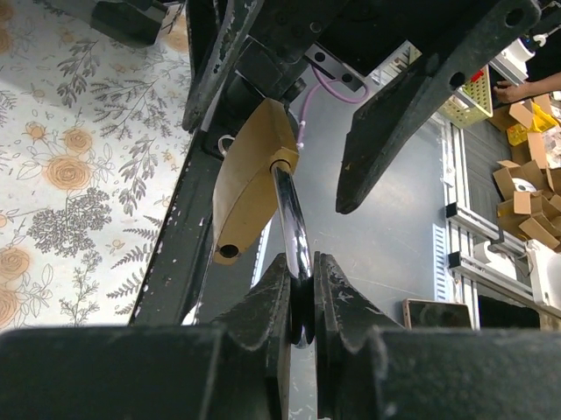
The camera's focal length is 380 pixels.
Find the distance between the surface at (523, 187) and the camera. (Unit: mm)
Estimated at 2479 mm.
The surface at (405, 284) is how far from the camera (mm)?
Approximately 614 mm.
Of the surface at (536, 109) and the surface at (145, 102), is the latter farther from the camera? Yes or no?
no
Estimate how far from the lens the surface at (280, 108) is. (Unit: mm)
Roughly 176 mm from the viewpoint.
How far away from the viewer does the surface at (77, 30) sit (mm)?
Maybe 488 mm.
What's the distance to the surface at (238, 112) from the camera position (mm)?
About 538 mm.
How far are the surface at (405, 284) and the surface at (536, 109) from each other (mm)?
They're about 3078 mm apart.
